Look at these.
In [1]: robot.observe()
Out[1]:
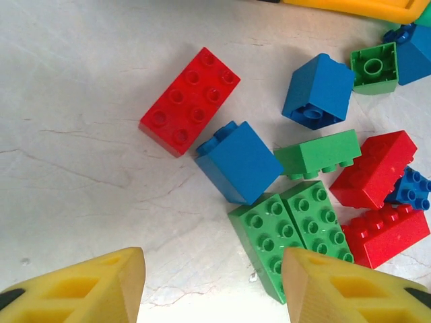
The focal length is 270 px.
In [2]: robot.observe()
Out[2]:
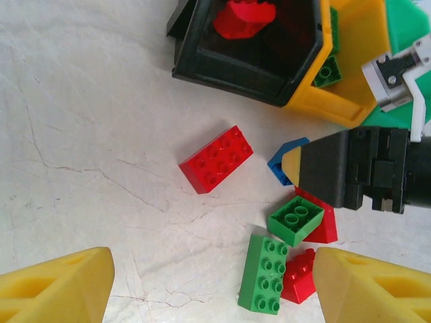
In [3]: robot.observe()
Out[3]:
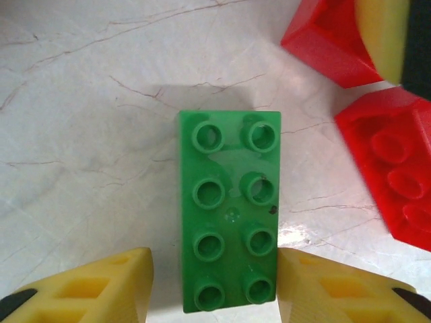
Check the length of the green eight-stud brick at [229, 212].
It's 6.2 cm long.
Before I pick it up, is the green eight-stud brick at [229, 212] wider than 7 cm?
no
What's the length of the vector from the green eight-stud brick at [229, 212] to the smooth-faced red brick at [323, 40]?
It's about 6.1 cm.
